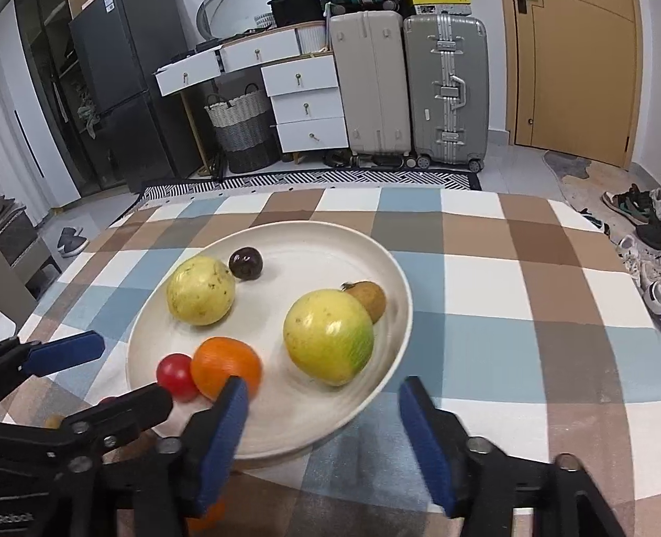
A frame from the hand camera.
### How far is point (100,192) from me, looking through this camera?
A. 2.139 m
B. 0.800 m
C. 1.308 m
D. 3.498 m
A.

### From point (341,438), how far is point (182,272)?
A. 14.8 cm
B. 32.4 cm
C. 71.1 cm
A.

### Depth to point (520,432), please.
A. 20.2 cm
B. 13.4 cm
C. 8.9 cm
B.

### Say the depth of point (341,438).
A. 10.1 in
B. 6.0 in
B.

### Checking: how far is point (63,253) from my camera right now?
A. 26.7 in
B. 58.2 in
B.

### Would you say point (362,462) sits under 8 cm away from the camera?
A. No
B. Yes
A.

